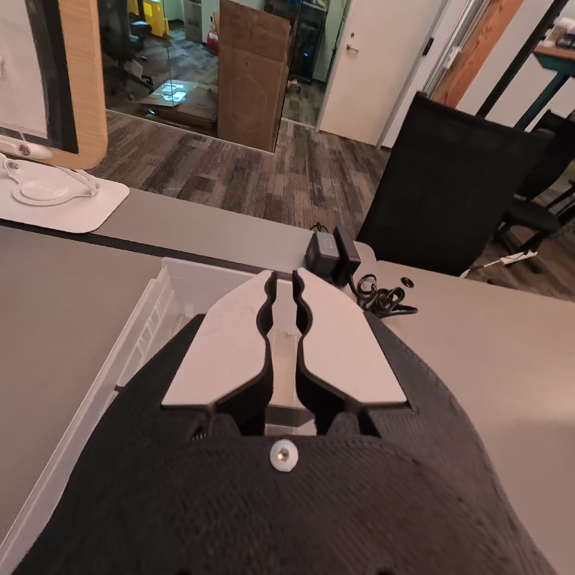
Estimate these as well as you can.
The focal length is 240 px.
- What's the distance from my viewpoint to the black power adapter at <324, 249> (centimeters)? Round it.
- around 45cm
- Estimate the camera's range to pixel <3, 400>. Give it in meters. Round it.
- around 0.25m
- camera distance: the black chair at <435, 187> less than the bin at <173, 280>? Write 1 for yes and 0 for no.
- 0
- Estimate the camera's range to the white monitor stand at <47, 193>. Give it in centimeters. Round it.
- around 43cm
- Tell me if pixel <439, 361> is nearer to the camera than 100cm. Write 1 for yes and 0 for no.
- 1
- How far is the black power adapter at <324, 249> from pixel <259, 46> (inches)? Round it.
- around 95in
